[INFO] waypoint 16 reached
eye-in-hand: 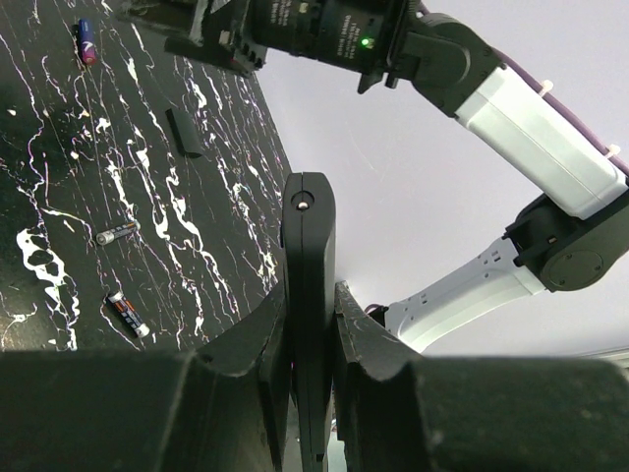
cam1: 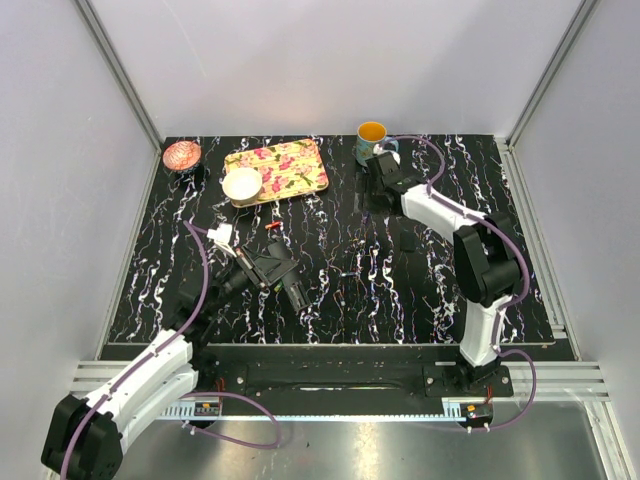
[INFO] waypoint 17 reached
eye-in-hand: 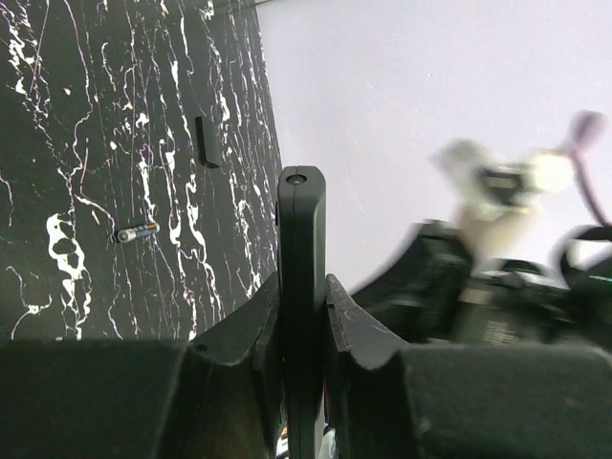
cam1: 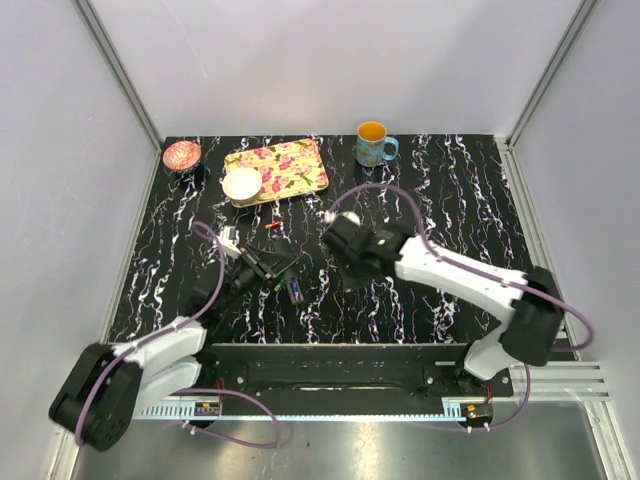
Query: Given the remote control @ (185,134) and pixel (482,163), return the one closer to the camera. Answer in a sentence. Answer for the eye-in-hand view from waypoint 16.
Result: The remote control @ (185,134) is in front.
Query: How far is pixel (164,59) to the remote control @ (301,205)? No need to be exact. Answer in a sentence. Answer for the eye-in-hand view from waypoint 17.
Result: I'd say 15 in.
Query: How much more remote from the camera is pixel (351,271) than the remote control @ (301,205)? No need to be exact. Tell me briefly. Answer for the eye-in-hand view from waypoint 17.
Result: 30 in behind.
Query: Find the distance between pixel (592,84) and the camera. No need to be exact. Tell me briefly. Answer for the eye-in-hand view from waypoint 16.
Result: 27 in, roughly.
